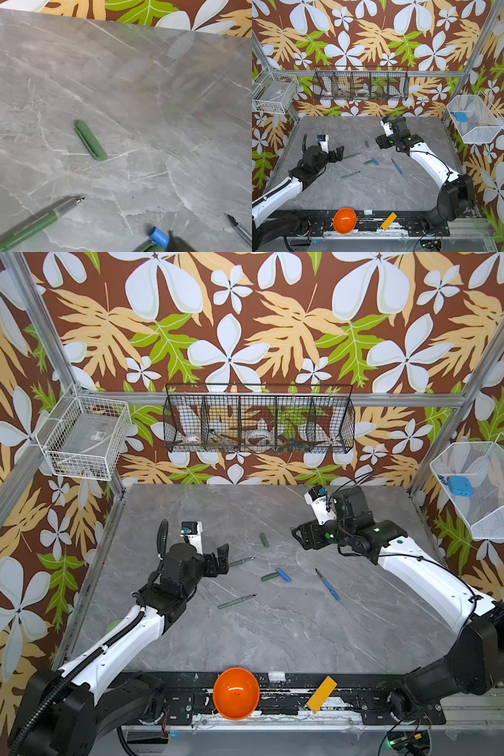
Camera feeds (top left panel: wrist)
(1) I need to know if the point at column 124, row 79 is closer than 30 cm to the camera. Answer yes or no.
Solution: No.
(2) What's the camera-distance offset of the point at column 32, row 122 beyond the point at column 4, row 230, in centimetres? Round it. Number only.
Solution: 9
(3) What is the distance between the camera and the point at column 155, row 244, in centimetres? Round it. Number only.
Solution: 33
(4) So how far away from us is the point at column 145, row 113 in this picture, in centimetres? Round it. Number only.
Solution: 47
